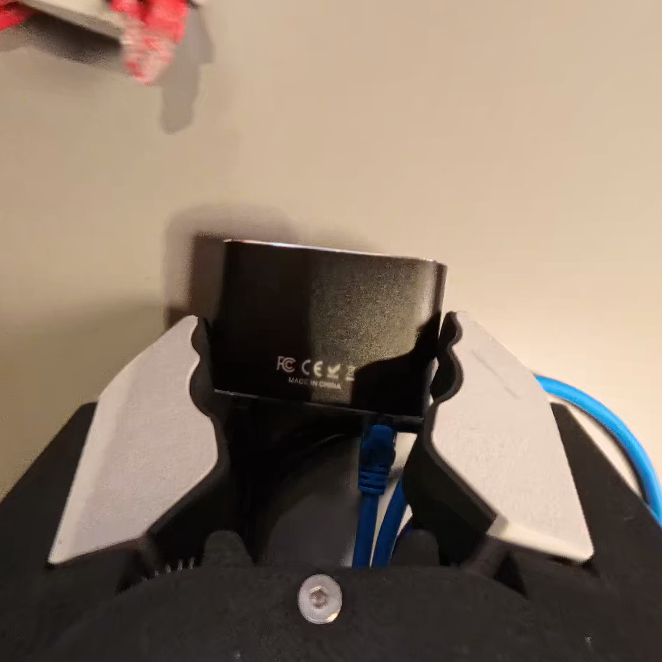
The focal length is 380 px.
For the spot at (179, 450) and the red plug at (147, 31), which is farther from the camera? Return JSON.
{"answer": "red plug at (147, 31)"}
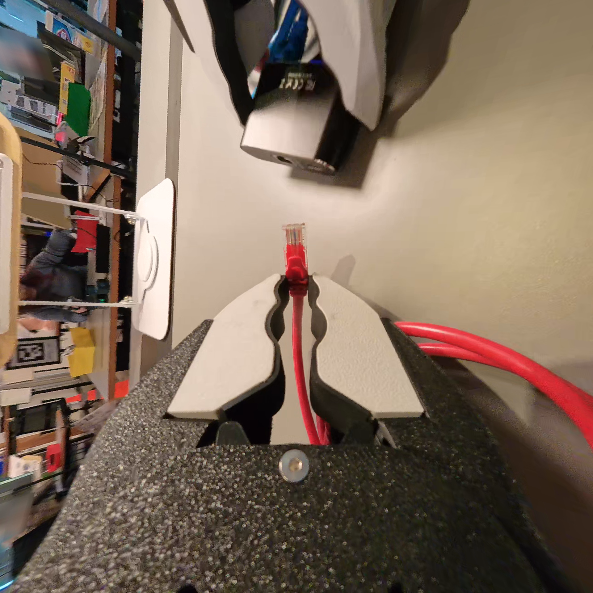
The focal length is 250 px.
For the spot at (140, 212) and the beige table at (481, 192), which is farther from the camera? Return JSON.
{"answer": "spot at (140, 212)"}
